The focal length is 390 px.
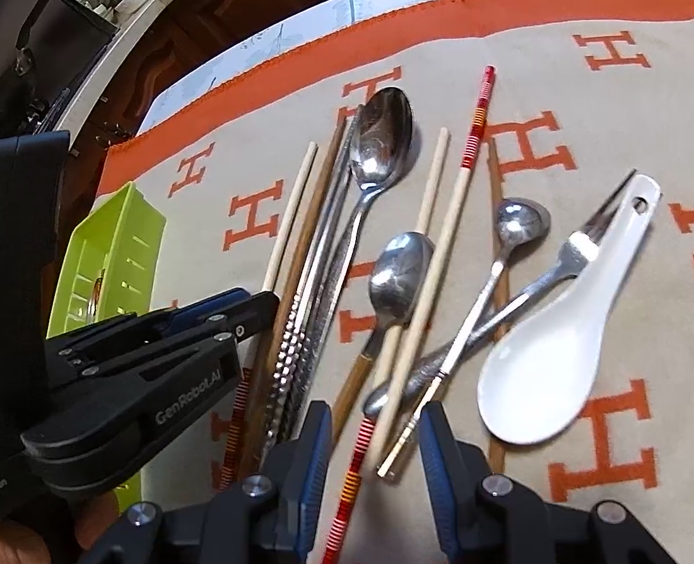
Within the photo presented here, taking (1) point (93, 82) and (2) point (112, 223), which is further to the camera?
(1) point (93, 82)

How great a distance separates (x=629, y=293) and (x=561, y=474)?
0.080m

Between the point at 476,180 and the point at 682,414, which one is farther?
the point at 476,180

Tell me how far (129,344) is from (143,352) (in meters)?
0.051

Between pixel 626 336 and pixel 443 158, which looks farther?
pixel 443 158

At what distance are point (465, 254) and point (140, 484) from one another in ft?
0.835

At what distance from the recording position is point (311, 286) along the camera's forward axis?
0.204 meters

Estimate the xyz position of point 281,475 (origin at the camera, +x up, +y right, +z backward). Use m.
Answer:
(-0.047, -0.017, -0.085)

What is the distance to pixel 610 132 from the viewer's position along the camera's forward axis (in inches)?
6.31

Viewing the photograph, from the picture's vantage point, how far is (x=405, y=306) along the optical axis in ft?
0.549

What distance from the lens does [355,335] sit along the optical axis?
18.3 cm

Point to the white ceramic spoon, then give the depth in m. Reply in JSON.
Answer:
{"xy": [550, 363], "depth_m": 0.130}

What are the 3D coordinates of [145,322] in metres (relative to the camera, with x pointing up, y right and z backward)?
(-0.018, -0.101, -0.173)

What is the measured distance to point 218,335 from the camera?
0.440ft

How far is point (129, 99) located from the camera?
59.6 centimetres

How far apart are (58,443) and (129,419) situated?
23mm

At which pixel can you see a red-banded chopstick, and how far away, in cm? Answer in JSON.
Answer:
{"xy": [354, 464], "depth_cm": 15.4}

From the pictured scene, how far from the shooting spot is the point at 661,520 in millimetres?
89

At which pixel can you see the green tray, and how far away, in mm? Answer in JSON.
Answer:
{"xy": [115, 250], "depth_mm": 248}

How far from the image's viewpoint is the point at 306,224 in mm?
221
